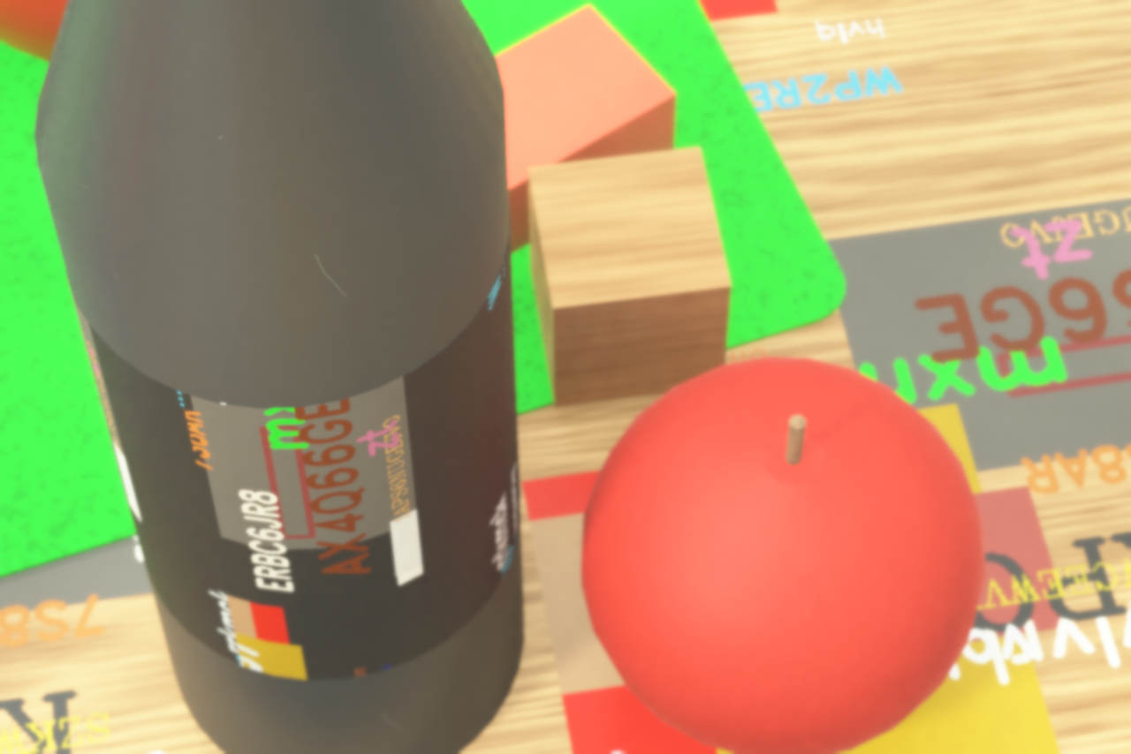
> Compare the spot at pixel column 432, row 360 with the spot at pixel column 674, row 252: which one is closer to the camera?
the spot at pixel column 432, row 360
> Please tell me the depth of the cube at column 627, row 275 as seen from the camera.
46.3 cm
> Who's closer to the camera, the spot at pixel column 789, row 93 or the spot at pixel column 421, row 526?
the spot at pixel column 421, row 526
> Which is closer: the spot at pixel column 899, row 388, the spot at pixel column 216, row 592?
the spot at pixel column 216, row 592
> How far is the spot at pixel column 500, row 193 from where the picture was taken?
35.0 cm
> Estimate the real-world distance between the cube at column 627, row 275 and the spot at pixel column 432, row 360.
11.4 cm
